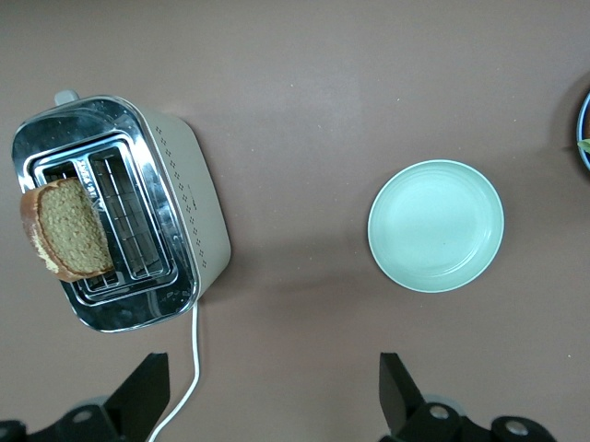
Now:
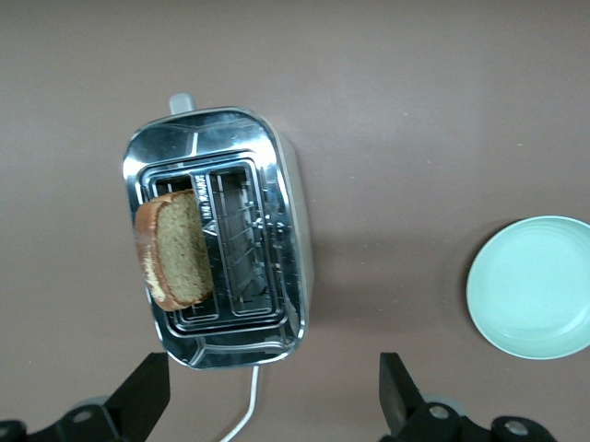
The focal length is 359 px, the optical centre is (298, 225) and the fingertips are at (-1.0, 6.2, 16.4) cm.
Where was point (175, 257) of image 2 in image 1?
[67, 234]
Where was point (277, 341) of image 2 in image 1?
[174, 297]
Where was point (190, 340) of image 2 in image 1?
[99, 307]
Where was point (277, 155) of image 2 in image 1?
[146, 132]
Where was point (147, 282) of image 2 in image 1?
[40, 256]
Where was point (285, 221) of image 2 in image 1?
[160, 190]
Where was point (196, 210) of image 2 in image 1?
[85, 192]
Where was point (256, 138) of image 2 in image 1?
[123, 120]
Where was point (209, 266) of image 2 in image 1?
[106, 240]
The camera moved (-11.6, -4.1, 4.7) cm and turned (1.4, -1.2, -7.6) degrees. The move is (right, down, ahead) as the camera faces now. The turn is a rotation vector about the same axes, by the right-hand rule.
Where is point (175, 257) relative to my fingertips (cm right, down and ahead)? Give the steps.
In image 1: (67, 234)
Lens distortion: small
With the camera's turn undone = (67, 234) rotated by (-1.4, 1.2, 7.6) degrees = (78, 213)
Parallax in x = 78 − 175 = -97 px
Pixels from centre = 78 − 298 = -220 px
Depth = (focal length × move right − pixels from centre × move ahead) ÷ parallax = (359 × (-11.6) − (-220) × 4.7) ÷ (-97) = (-4164.4 − (-1034)) ÷ (-97) = -3130.4 ÷ (-97) = 32.3 cm
Right of the camera = (x − centre x) × depth ÷ focal length = (175 − 298) × 32.3 ÷ 359 = -11.1 cm
Down from the camera = (y − centre y) × depth ÷ focal length = (257 − 225) × 32.3 ÷ 359 = 2.9 cm
Offset = (right, down, depth) − fingertips = (-11.1, 2.9, 32.3) − (-1.0, 6.2, 16.4) = (-10.1, -3.3, 15.9) cm
Is that point where the fingertips would close? no
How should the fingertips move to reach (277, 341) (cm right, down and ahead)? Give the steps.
In image 1: (174, 297)
Lens distortion: small
With the camera's turn undone = (174, 297) rotated by (-1.4, 1.2, 7.6) degrees = (173, 289)
Parallax in x = 173 − 277 = -104 px
Pixels from centre = 173 − 298 = -125 px
Depth = (focal length × move right − pixels from centre × move ahead) ÷ parallax = (359 × (-11.6) − (-125) × 4.7) ÷ (-104) = (-4164.4 − (-587.5)) ÷ (-104) = -3576.9 ÷ (-104) = 34.4 cm
Right of the camera = (x − centre x) × depth ÷ focal length = (277 − 298) × 34.4 ÷ 359 = -2.0 cm
Down from the camera = (y − centre y) × depth ÷ focal length = (341 − 225) × 34.4 ÷ 359 = 11.1 cm
Offset = (right, down, depth) − fingertips = (-2.0, 11.1, 34.4) − (-1.0, 6.2, 16.4) = (-1.0, 4.9, 18.0) cm
Is that point where the fingertips would close? no
